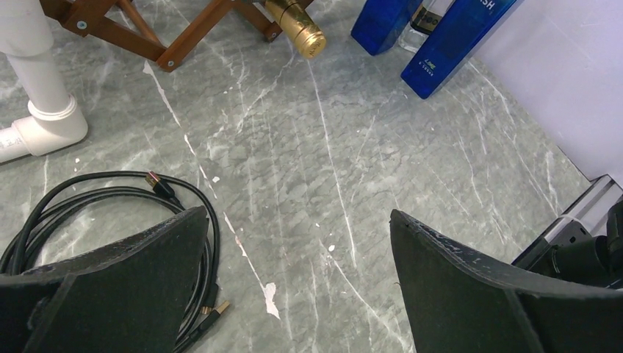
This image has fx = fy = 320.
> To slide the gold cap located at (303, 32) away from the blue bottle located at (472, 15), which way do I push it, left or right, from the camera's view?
left
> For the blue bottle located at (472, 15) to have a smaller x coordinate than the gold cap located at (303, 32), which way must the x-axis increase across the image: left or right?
left
